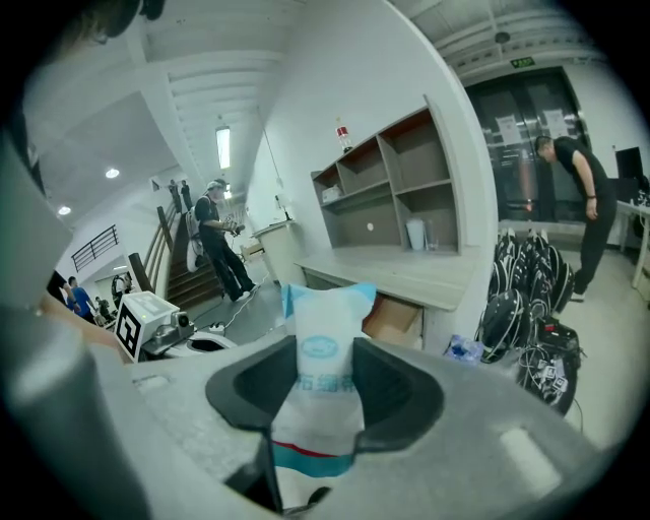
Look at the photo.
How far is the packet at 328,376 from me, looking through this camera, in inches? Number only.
3.8
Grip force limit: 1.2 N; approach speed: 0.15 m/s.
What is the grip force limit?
1.2 N
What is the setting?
An indoor room with white walls and stairs
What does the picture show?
A fisheye view of a gripper around a white and blue packet, with a desk and shelves, black bags on the floor and several people in the background.
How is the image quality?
Fisheye-distorted, dark corners, slightly soft
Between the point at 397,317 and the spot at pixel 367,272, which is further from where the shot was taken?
spot at pixel 367,272
